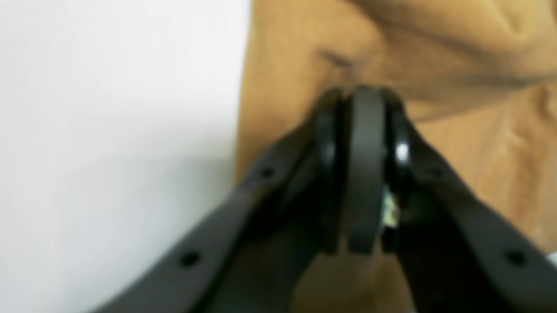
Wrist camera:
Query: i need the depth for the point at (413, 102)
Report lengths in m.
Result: 0.130 m or so.
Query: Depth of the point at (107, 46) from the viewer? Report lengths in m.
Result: It's roughly 0.115 m from the lens.
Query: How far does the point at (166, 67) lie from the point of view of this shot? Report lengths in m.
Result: I'd estimate 0.120 m.
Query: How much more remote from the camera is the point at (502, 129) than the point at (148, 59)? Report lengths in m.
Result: The point at (502, 129) sits 0.027 m further back.
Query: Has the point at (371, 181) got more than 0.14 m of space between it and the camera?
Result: no
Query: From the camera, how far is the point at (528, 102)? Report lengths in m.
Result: Close to 0.142 m.
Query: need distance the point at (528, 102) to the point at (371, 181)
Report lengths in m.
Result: Best guess: 0.100 m.
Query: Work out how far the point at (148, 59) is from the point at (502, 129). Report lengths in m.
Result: 0.131 m or so.
